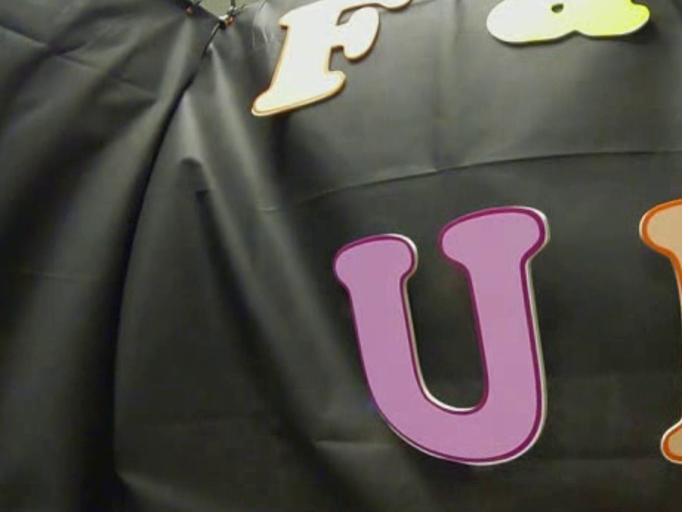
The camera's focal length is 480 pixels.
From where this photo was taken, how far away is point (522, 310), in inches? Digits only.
16.0
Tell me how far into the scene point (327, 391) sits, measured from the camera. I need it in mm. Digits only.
611
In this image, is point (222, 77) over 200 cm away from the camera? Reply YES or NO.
NO
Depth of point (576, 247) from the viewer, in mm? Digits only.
445
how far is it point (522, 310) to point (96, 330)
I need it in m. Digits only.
0.549
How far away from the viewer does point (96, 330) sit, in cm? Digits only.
59.3
